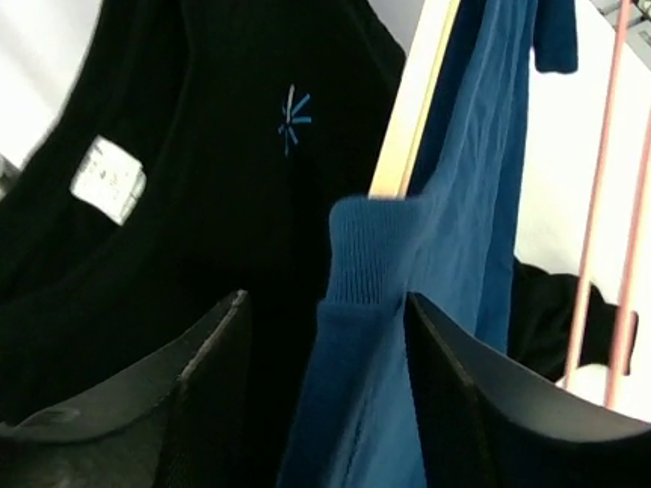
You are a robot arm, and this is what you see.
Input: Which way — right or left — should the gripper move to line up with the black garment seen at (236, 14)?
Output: left
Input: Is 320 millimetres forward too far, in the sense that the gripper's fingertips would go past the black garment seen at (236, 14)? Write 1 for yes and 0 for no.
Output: 1
